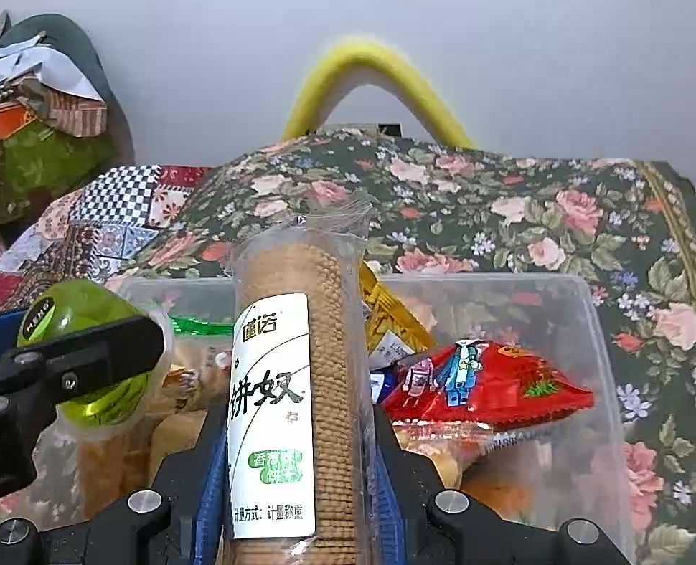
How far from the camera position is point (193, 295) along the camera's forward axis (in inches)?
9.05

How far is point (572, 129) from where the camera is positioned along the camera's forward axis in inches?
45.11

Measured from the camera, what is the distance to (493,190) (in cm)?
49.1

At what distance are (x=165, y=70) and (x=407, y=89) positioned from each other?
0.787m

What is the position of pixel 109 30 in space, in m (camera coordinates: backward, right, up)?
(-1.176, -0.775, 0.885)

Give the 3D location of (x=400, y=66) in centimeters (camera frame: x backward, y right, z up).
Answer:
(-114.3, 16.2, 60.8)

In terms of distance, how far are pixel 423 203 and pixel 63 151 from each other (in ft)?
4.297

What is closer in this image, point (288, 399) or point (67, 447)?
point (288, 399)

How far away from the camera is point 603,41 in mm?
936

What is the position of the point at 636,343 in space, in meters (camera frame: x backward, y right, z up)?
(-0.258, 0.201, -0.038)

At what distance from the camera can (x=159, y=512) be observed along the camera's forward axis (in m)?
0.067

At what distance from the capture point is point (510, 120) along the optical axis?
1.188 m

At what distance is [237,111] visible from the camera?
1344 mm

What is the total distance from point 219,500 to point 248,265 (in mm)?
66

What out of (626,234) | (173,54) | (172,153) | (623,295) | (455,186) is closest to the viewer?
(623,295)

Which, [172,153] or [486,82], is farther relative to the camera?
[172,153]

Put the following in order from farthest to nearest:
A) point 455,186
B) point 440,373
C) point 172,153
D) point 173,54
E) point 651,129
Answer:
point 172,153 → point 173,54 → point 651,129 → point 455,186 → point 440,373

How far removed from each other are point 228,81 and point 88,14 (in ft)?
1.966

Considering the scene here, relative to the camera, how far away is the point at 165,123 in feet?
4.647

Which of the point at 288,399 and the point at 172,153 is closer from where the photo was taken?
the point at 288,399

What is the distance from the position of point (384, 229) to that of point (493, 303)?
21.9 cm

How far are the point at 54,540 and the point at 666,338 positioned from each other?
13.42 inches

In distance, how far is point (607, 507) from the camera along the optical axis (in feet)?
0.410
